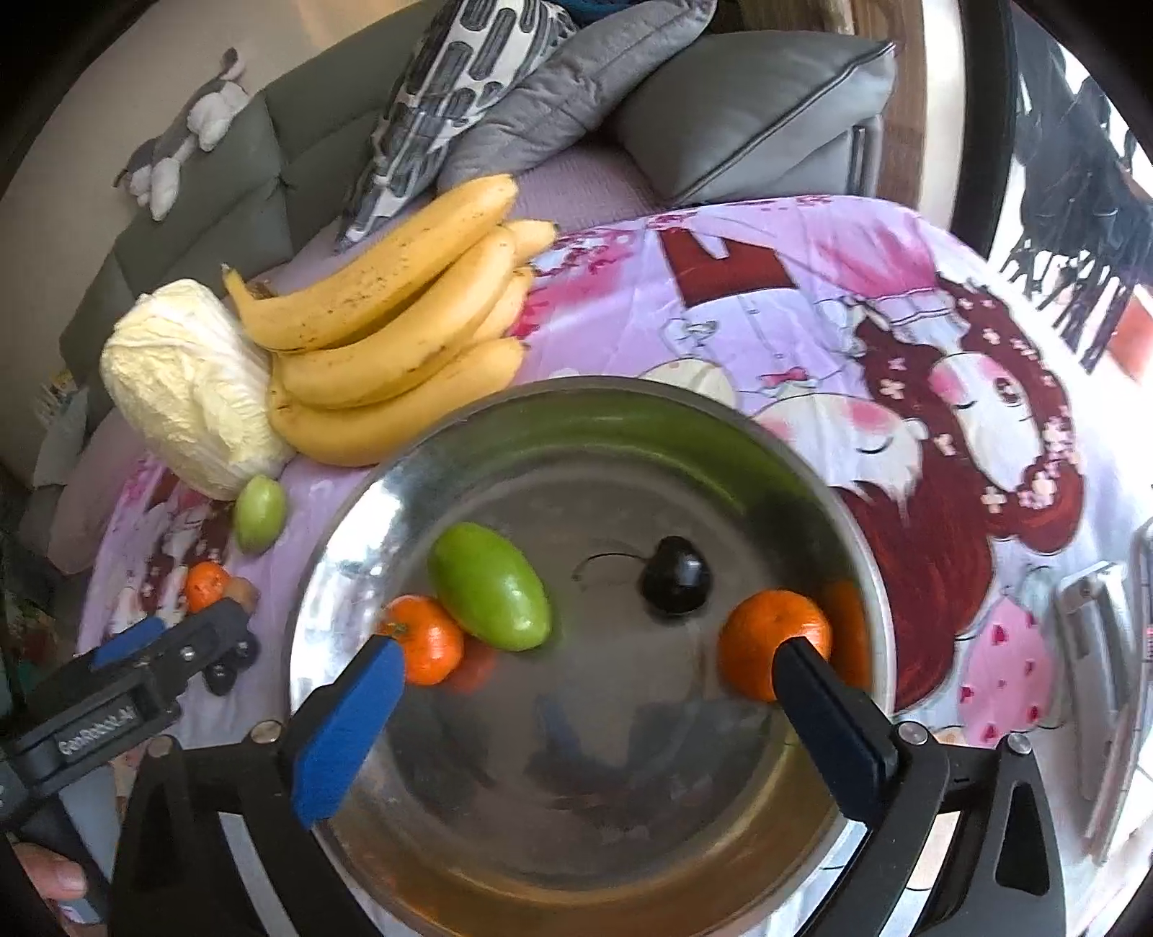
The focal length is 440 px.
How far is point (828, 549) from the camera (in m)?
0.14
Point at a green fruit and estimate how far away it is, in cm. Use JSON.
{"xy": [486, 584], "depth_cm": 15.4}
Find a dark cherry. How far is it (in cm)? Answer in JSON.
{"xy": [674, 584], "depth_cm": 15.2}
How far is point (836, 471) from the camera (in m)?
0.17
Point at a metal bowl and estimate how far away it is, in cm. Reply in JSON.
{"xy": [598, 788], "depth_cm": 13.9}
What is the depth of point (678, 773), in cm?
13.5
